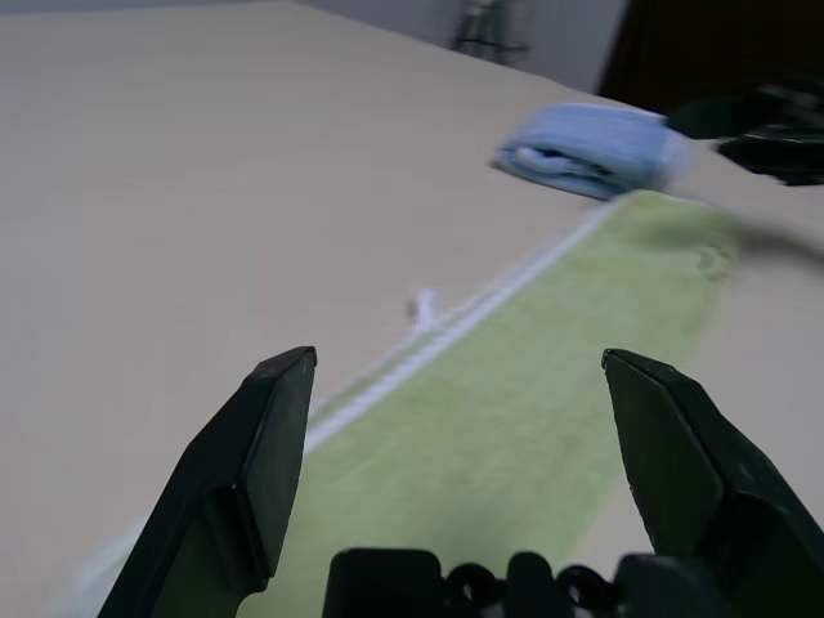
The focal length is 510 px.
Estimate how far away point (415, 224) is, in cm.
41.2
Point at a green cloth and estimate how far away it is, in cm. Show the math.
Location: (514, 424)
Edges: (424, 331), (576, 546)
Apparent size = √((576 - 424)² + (546 - 331)²) = 263 px
Physical size ≈ 13.8 cm
Depth = focal length × physical size / apparent size = 510 × 13.8 / 263 = 26.8 cm
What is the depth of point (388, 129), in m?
0.566
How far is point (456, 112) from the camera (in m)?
0.642
